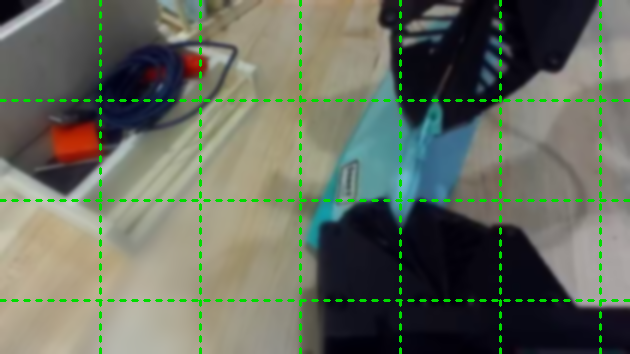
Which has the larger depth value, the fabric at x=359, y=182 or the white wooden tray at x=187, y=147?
white wooden tray
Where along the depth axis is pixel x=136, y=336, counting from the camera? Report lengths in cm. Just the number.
23.5
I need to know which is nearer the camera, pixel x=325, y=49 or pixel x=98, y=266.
pixel x=98, y=266
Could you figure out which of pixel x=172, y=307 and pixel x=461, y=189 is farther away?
pixel x=461, y=189
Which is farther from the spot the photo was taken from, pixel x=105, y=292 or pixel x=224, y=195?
pixel x=224, y=195
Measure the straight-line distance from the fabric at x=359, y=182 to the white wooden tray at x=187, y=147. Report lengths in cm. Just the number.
15.6
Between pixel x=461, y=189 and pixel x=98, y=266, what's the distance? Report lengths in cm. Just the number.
28.6
